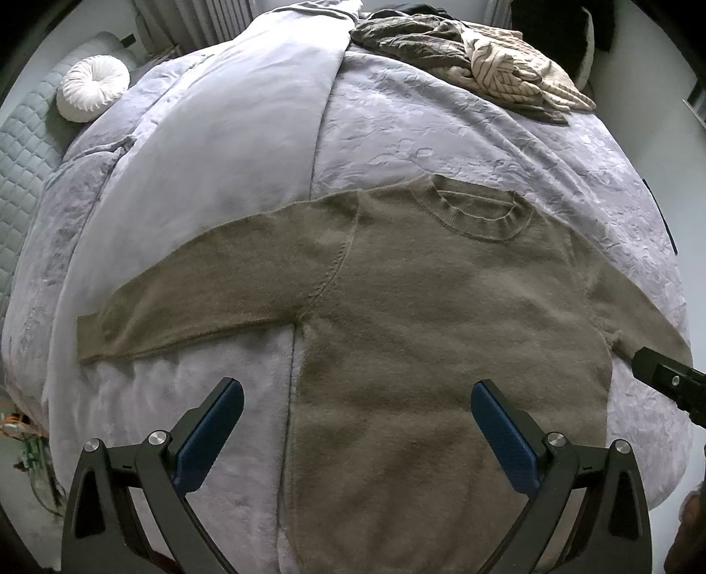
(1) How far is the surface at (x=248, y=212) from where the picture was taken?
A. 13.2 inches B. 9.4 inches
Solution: A
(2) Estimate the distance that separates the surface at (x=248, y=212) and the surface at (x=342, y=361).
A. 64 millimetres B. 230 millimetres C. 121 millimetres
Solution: B
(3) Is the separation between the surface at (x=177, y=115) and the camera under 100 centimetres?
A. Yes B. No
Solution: A
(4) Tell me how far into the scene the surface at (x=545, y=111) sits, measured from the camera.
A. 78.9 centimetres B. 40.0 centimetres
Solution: B
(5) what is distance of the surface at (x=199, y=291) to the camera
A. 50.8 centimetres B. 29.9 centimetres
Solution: B
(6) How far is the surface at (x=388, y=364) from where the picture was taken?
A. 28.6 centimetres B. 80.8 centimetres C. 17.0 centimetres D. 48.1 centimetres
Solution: A
